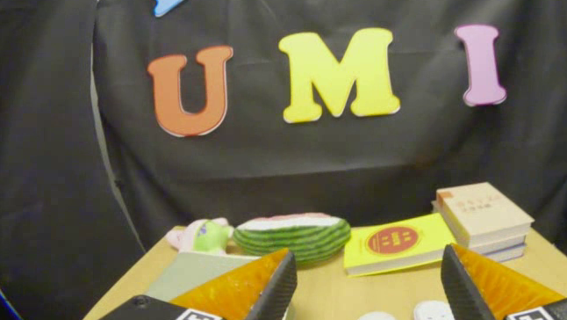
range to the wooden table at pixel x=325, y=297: 556 mm
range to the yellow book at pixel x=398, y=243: 617 mm
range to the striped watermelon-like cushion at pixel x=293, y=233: 637 mm
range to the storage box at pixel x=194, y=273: 465 mm
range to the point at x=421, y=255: 543 mm
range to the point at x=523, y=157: 707 mm
